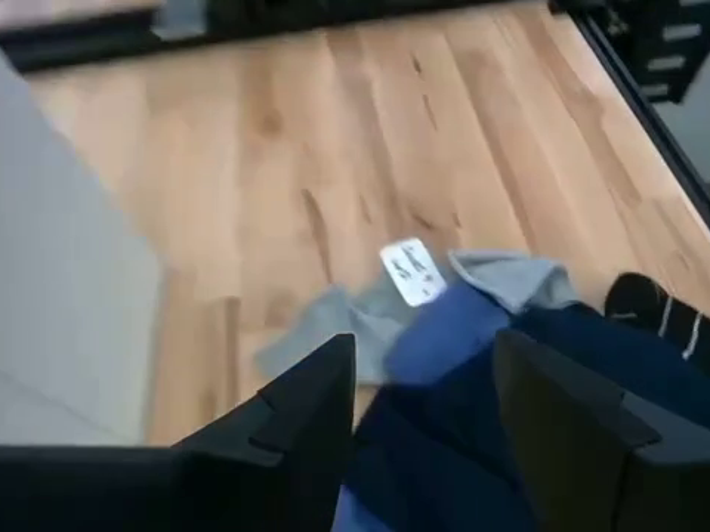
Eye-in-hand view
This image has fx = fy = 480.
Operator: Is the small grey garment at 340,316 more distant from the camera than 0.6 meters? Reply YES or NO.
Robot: NO
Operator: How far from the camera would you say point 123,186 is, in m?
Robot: 0.444 meters
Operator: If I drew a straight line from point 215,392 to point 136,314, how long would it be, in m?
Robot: 0.076 meters
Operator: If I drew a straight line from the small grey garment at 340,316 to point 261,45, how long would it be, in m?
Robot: 0.369 meters
